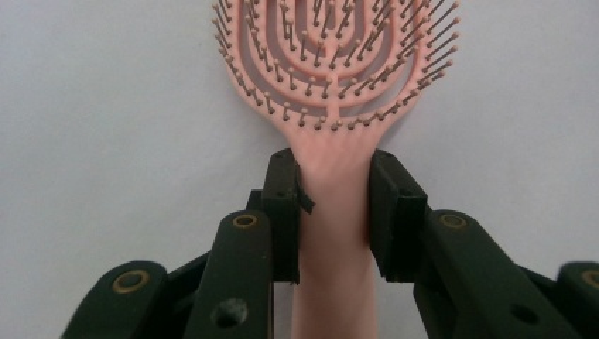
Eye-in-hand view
### Tell me how far into the scene the surface at 79,240 sits, measured from the camera.
11.2 cm

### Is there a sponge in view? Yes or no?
no

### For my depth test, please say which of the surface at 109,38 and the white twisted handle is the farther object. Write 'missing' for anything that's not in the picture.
missing

### Depth reading at the surface at 280,246?
7.9 cm

### What depth would a depth sensor at the camera report for the handle? Write 'missing' for anything that's not in the picture.
9.2 cm

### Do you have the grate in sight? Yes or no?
no

